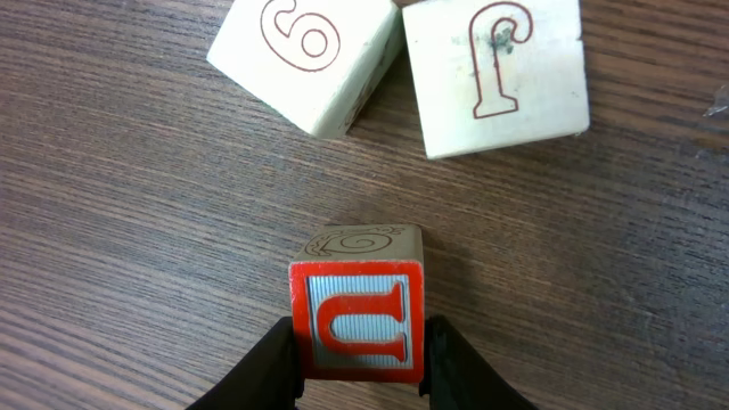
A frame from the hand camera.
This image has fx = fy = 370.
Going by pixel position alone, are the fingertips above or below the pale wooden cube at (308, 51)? below
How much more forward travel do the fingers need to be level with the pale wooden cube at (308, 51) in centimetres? 0.8
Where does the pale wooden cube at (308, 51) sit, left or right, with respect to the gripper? left
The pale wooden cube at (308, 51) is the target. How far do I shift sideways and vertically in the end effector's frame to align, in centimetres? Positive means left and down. (1.0, -6.7)
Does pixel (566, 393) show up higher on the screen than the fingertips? no
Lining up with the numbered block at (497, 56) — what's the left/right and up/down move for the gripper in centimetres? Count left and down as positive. (-2.5, -6.7)
